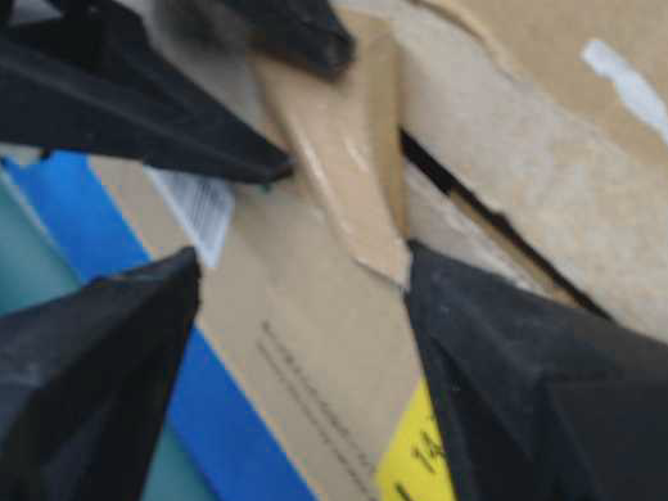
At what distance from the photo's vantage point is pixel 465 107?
0.157 m

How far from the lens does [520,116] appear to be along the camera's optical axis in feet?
0.487

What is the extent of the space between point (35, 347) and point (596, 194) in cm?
9.5

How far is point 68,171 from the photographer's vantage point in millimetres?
551

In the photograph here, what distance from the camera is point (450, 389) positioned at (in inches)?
5.09

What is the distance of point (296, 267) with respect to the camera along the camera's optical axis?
0.662ft

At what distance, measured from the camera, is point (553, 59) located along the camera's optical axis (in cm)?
14.3

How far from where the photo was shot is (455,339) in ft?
0.380

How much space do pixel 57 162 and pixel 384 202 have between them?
45.0cm

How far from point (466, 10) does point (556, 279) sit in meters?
0.053

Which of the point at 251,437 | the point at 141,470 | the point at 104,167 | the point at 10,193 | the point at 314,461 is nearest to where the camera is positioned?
the point at 141,470

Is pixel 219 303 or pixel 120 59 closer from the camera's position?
pixel 120 59

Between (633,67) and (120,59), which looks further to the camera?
(120,59)

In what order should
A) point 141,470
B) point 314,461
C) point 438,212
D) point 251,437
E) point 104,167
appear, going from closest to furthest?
point 141,470 → point 438,212 → point 314,461 → point 104,167 → point 251,437

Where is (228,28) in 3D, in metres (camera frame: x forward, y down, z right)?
(0.197, -0.054, -0.026)

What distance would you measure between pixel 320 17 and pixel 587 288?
72 millimetres

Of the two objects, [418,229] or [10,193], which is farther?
[10,193]

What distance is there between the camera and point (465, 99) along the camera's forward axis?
0.156 metres

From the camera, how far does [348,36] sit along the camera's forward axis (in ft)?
0.530

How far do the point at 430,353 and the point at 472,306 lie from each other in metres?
0.033

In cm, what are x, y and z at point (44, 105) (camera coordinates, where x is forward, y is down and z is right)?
(15.8, -2.8, -5.7)

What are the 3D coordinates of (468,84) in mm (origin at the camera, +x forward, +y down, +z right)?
(156, -31, 25)

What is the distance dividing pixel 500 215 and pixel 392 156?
0.024m
